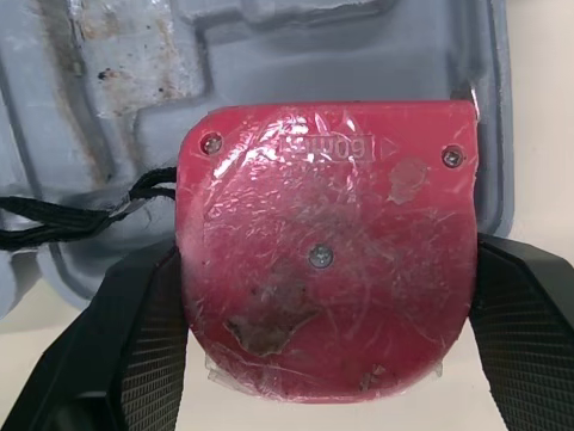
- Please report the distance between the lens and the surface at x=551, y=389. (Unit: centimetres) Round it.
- About 7 centimetres
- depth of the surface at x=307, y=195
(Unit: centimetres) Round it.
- About 9 centimetres
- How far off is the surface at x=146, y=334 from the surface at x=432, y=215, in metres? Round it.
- About 0.05 metres
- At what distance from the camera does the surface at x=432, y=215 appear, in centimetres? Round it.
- About 9 centimetres
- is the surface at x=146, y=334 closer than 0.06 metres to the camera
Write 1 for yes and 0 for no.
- 0
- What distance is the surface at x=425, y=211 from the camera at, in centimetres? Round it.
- About 9 centimetres
